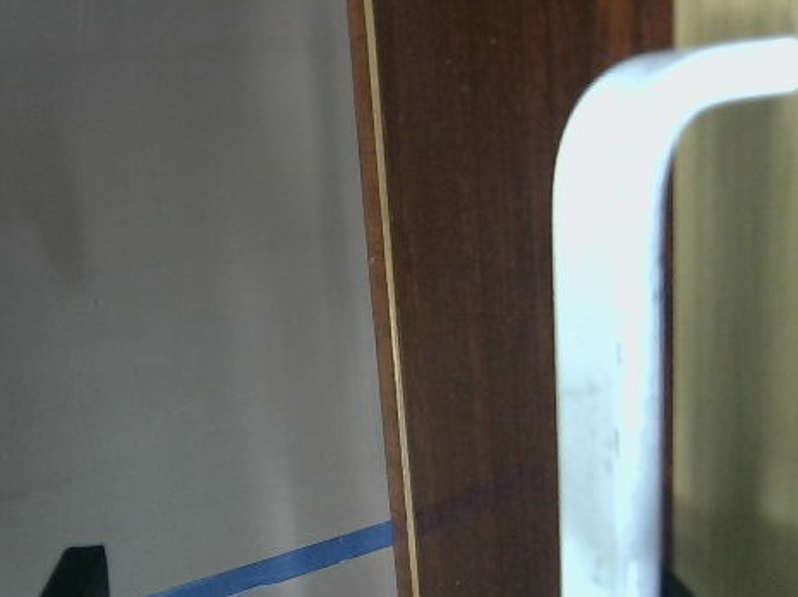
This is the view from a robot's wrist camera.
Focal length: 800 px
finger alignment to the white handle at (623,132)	38 mm right, 83 mm up
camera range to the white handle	117 mm
